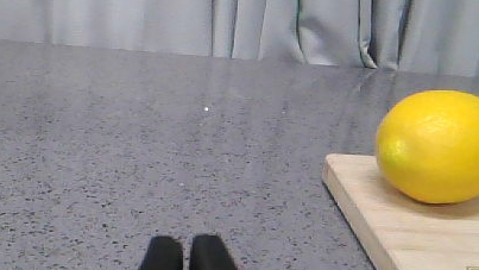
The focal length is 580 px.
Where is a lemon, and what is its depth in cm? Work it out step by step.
Location: (445, 146)
Opposite edges: (445, 90), (445, 203)
Apparent size = 203 - 90 = 113 px
Physical size ~ 6.4 cm
Distance = focal length * physical size / apparent size = 580 * 6.4 / 113 = 32.8 cm
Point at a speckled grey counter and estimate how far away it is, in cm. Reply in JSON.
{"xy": [21, 182], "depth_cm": 36.6}
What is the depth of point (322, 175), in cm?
40.1
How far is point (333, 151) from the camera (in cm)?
46.0
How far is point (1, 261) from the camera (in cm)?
28.7
